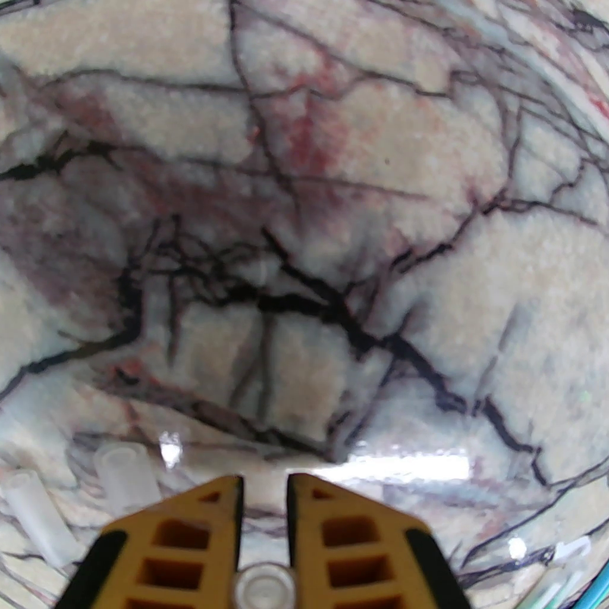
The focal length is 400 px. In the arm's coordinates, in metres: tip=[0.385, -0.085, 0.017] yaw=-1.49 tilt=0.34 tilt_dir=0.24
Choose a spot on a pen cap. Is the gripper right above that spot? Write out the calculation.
Pen cap: at (123, 464)
Going straight down, the gripper lands at: (245, 457)
Error right in the image ≈ -0.035 m
Error up in the image ≈ -0.005 m
Image right, in the arm's axes = (cos(yaw), sin(yaw)) = (cos(-1.49), sin(-1.49)) = (0.081, -0.997)
Image up, in the arm's axes = (-sin(yaw), cos(yaw)) = (0.997, 0.081)
Move = error right * image right + error up * image up = -0.035 * (0.081, -0.997) + (-0.005) * (0.997, 0.081) = (-0.008, 0.034) m
Target = tip + move = (0.385, -0.085) + (-0.008, 0.034) = (0.377, -0.051) m
Distance to move = sqrt((-0.008)^2 + 0.034^2) = 0.035 m
Lined up (within 0.02 m)? 0.035 >= 0.02, so no
